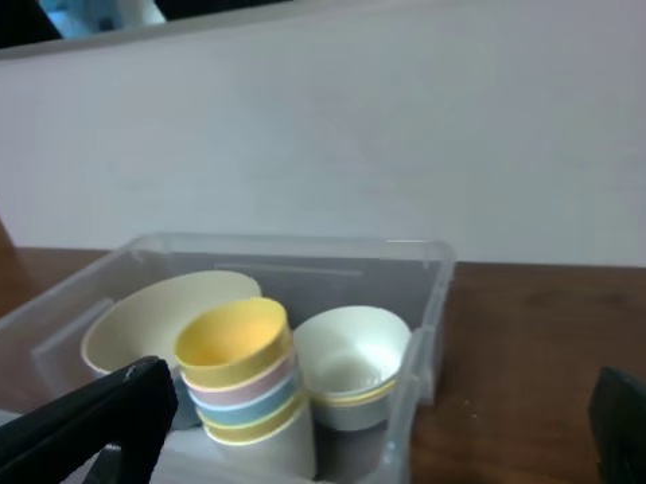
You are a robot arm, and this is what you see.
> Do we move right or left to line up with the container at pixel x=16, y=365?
left
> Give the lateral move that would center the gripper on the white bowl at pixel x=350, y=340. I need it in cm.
left: 2.7
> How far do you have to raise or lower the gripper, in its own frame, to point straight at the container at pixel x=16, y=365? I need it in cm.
down: 19.0
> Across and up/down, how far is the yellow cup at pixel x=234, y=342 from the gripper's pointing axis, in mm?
left: 100, down: 120
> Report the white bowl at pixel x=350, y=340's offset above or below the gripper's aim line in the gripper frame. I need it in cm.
down: 20.4
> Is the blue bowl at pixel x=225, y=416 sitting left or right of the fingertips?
left
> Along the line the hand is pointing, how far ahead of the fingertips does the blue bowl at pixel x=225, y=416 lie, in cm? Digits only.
13.0
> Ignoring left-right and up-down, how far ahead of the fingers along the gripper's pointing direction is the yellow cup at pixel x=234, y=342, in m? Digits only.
0.175
